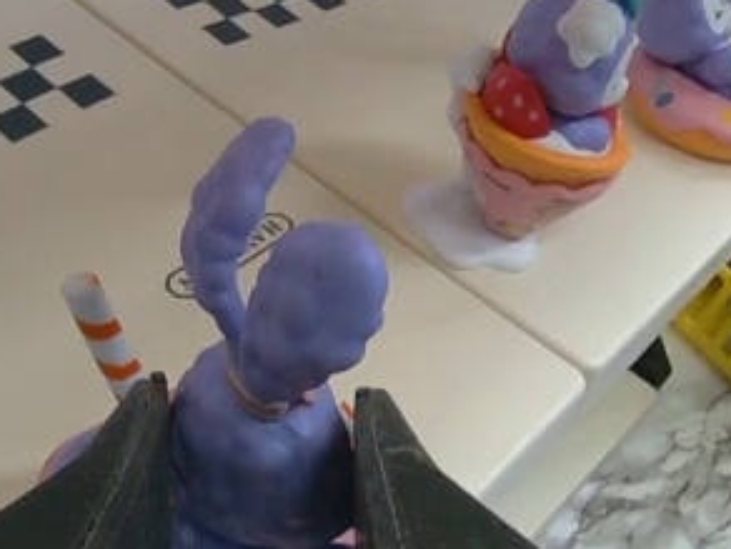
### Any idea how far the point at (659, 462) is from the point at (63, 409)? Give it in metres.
0.407 meters

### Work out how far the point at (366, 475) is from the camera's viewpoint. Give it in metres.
0.106 meters

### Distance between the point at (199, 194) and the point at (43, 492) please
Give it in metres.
0.043 meters

